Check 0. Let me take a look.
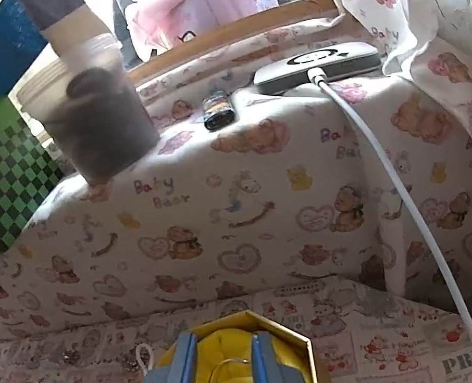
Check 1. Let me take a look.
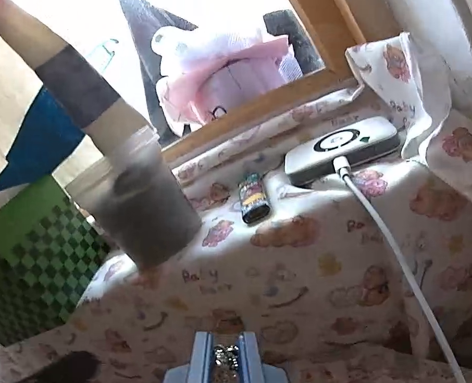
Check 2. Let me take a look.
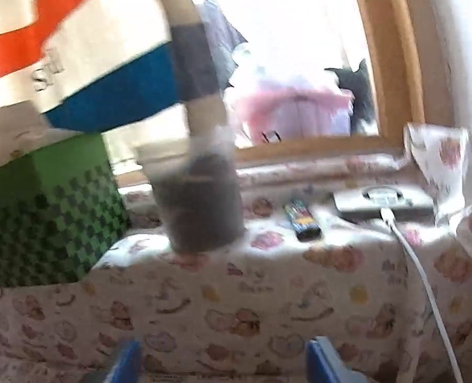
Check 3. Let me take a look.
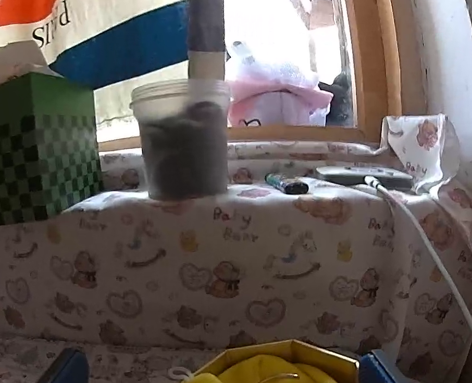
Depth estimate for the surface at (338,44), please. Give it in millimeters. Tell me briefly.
432 mm from the camera.
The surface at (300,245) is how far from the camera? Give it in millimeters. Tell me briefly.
251 mm from the camera.
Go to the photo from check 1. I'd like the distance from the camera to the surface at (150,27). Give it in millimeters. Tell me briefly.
564 mm or so.
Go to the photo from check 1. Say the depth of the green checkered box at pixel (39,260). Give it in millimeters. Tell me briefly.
Maybe 272 mm.
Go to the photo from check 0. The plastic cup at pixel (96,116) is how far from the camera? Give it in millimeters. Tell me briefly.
Its depth is about 219 mm.
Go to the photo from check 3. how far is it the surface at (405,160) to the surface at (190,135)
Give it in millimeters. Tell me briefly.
roughly 236 mm
